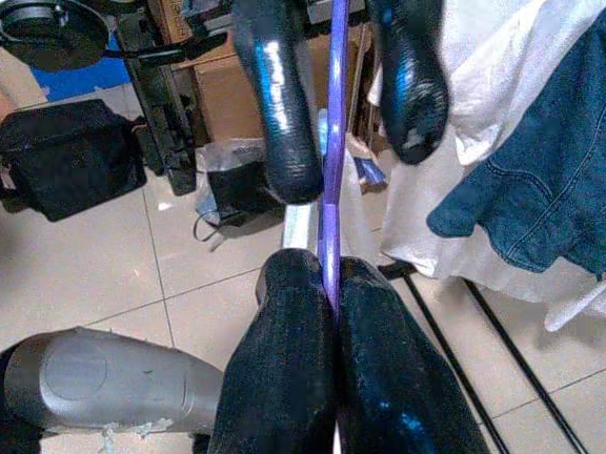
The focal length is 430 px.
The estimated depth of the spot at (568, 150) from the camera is 47.8 centimeters.
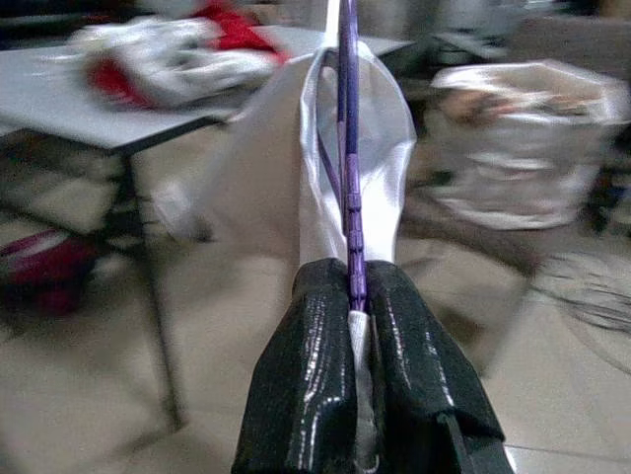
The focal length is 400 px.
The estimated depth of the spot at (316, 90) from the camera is 14.3 centimeters.
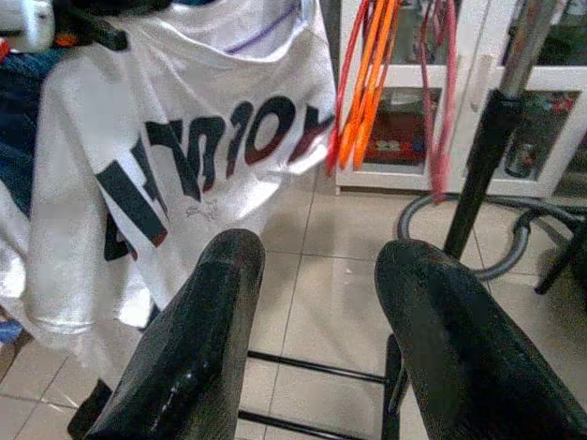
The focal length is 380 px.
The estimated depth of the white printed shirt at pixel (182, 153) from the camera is 40.5 centimeters.
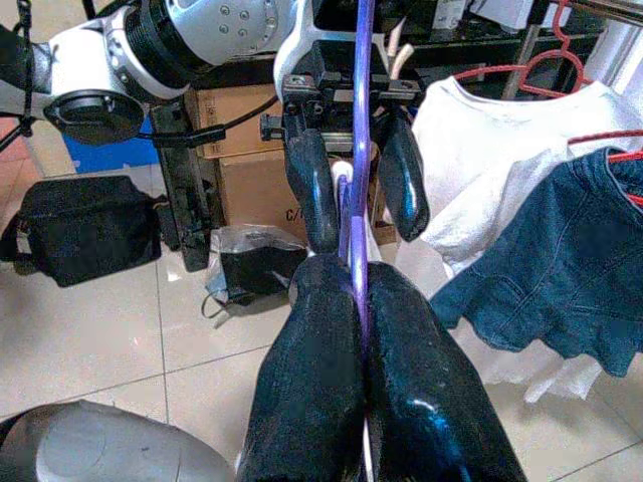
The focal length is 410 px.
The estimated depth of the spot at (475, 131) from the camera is 68.5 centimeters.
